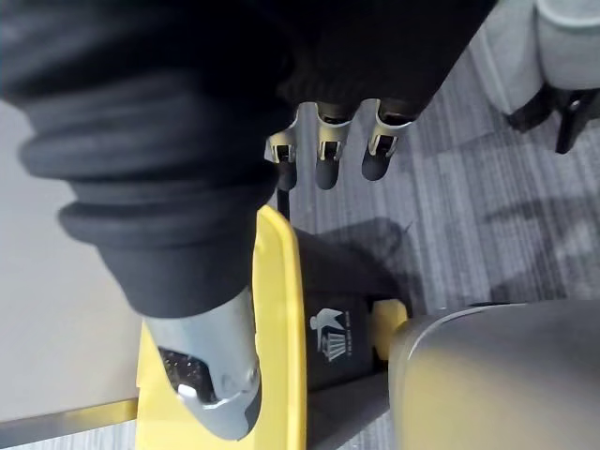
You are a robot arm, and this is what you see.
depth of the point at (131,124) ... 41 millimetres
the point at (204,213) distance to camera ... 48 millimetres
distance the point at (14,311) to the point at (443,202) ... 787 millimetres
